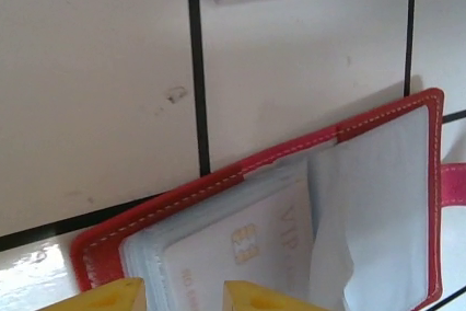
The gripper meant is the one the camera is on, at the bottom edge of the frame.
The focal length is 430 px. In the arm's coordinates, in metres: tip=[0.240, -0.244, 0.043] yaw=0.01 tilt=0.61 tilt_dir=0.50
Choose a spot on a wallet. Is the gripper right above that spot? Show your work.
Wallet: at (325, 219)
Spot straight below the gripper: (129, 252)
Gap right in the picture ≈ 0.075 m
Gap up in the picture ≈ -0.005 m (measured parallel to the ground, though from here the point appears above the landing spot)
Picture right, in the arm's axes = (cos(yaw), sin(yaw)) = (cos(0.01), sin(0.01)) = (1.000, 0.010)
Picture up, in the arm's axes = (-sin(yaw), cos(yaw)) = (-0.010, 1.000)
Move = gap right × picture right + gap up × picture up = 0.075 × (1.000, 0.010) + (-0.005) × (-0.010, 1.000) = (0.075, -0.004) m
Target = tip + move = (0.240, -0.244) + (0.075, -0.004) = (0.315, -0.248) m
Length of the move = √(0.075² + (-0.004)²) = 0.075 m
Lined up (within 0.02 m)? 0.075 ≥ 0.02, so no
